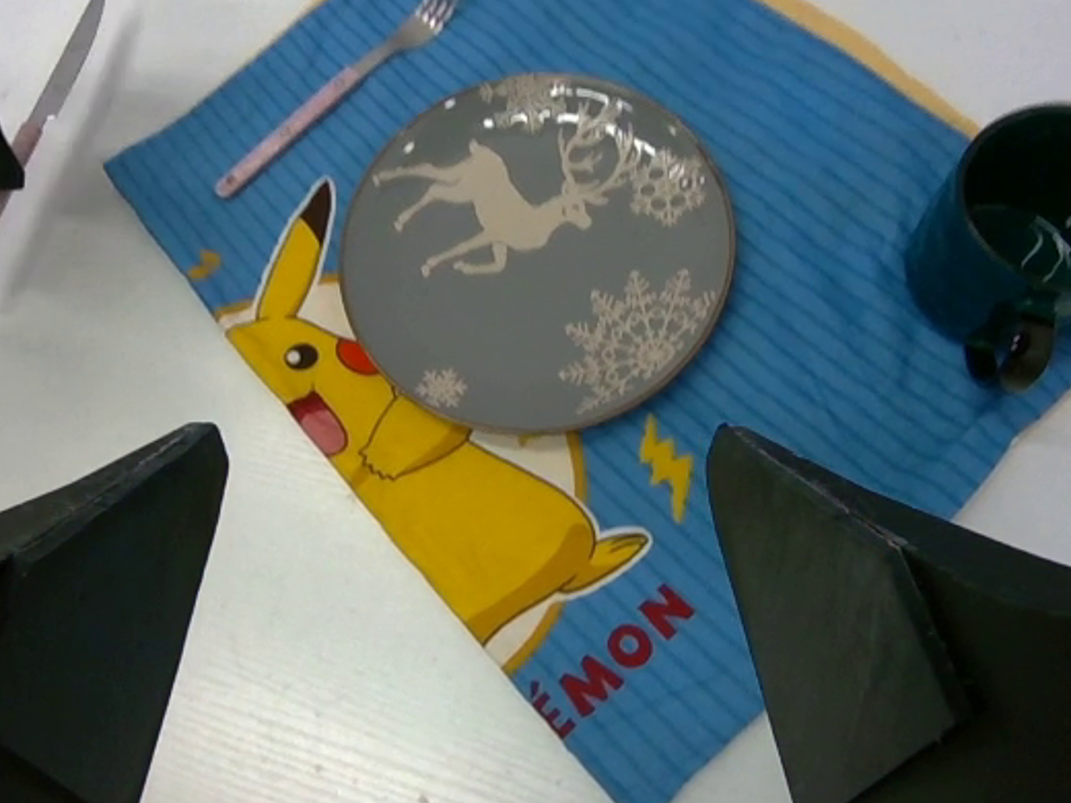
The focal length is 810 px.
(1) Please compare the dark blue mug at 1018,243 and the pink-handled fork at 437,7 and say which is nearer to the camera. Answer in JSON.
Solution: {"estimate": "dark blue mug"}
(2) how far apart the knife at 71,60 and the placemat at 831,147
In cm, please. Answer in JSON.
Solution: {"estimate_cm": 49.6}
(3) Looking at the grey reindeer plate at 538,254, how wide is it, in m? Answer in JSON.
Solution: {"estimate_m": 0.210}
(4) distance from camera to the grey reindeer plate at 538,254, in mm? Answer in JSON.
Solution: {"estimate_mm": 449}
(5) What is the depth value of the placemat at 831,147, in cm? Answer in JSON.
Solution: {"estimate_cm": 43.8}
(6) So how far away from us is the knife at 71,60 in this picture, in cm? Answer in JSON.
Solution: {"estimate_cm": 56.1}
